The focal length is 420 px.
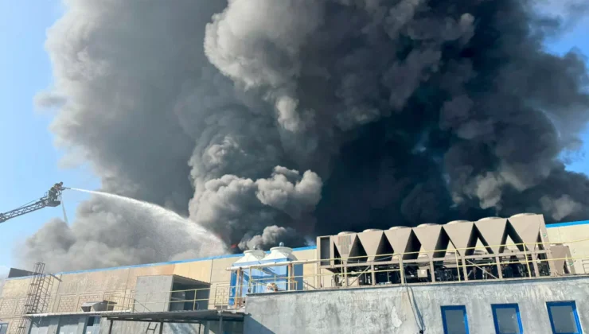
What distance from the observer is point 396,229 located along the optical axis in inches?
733

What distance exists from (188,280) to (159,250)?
2892 cm

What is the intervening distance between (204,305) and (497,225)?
1829cm

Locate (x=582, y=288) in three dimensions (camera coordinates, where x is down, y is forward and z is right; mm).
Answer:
(3764, 13086, 8923)

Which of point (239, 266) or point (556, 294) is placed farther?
point (239, 266)

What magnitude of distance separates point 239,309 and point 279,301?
2.43 m

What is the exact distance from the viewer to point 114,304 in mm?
29625

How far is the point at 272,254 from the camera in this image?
2227 centimetres

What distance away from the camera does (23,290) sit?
37.7 meters

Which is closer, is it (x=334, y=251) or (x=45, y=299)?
(x=334, y=251)

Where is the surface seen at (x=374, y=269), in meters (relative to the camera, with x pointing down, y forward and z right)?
(4.31, 17.64, 3.34)

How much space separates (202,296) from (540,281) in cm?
2089

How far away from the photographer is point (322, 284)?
23938 millimetres

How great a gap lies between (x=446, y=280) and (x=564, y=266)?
5182mm

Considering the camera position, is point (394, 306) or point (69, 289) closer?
point (394, 306)

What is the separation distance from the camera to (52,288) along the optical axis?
36.3 metres

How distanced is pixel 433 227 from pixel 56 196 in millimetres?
61128

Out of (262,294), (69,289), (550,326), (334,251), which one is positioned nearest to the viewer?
(550,326)

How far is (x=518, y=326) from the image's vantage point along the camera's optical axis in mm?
13359

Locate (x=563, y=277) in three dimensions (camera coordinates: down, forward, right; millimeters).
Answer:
(3501, 13305, 8494)

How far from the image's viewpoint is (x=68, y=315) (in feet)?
88.9

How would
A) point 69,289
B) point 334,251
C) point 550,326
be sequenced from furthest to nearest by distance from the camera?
point 69,289 → point 334,251 → point 550,326

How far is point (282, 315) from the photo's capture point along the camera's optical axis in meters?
15.7
